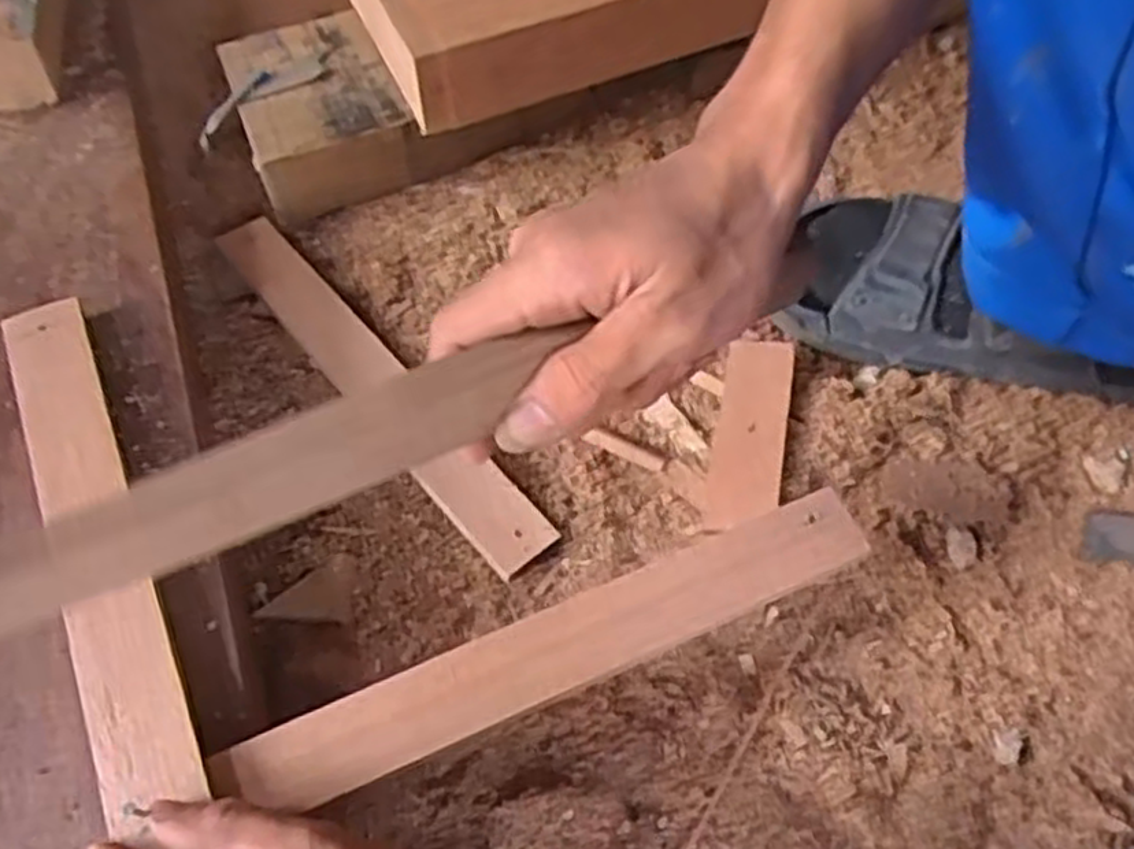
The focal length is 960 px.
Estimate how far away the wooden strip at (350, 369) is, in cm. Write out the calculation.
Edges: (242, 226), (532, 559)
Real span ≈ 25.2 cm
Span in pixels = √((532 − 242)² + (559 − 226)²) = 442 px
Distance = focal length × real span ÷ span in pixels = 960 × 25.2 ÷ 442 = 54.7 cm
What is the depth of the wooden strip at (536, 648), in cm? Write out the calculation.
Edges: (218, 795), (850, 519)
Real span ≈ 29.3 cm
Span in pixels = √((850 − 218)² + (795 − 519)²) = 690 px
Distance = focal length × real span ÷ span in pixels = 960 × 29.3 ÷ 690 = 40.8 cm
